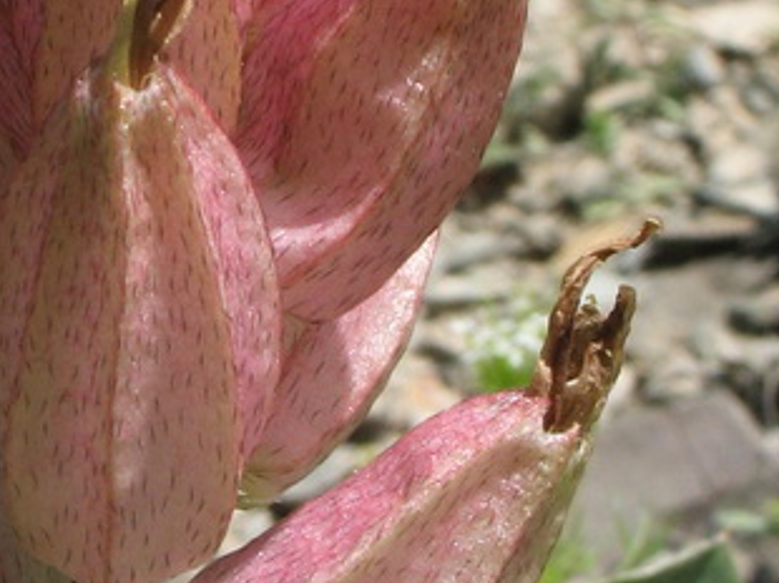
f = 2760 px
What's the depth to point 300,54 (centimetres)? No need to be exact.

Point 300,54 sits about 14 centimetres away.

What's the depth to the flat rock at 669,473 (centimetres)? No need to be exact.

The flat rock at 669,473 sits about 34 centimetres away.

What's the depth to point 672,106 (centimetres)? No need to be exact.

Point 672,106 sits about 44 centimetres away.

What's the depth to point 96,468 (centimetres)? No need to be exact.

Point 96,468 sits about 13 centimetres away.

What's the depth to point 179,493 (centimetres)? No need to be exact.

Point 179,493 sits about 13 centimetres away.

